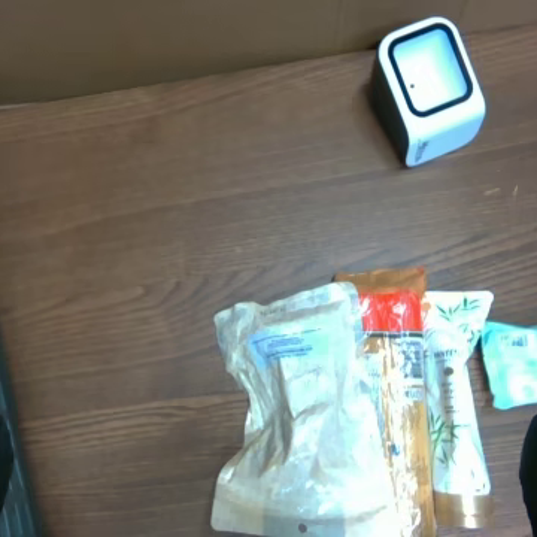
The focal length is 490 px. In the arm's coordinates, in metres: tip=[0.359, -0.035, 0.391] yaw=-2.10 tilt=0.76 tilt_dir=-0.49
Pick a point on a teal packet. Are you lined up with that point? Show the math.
Teal packet: pixel (530, 352)
Where the gripper would land, going straight down: (269, 427)
Gap right in the picture ≈ 0.248 m
Gap up in the picture ≈ 0.070 m
Picture right, in the arm's axes = (cos(yaw), sin(yaw)) = (cos(-2.10), sin(-2.10)) = (-0.505, -0.863)
Picture up, in the arm's axes = (-sin(yaw), cos(yaw)) = (0.863, -0.505)
Move = gap right * picture right + gap up * picture up = 0.248 * (-0.505, -0.863) + 0.070 * (0.863, -0.505) = (-0.065, -0.249) m
New position = tip + move = (0.359, -0.035) + (-0.065, -0.249) = (0.294, -0.284) m
Length of the move = sqrt((-0.065)^2 + (-0.249)^2) = 0.257 m
Lined up (within 0.02 m)? 0.257 >= 0.02, so no
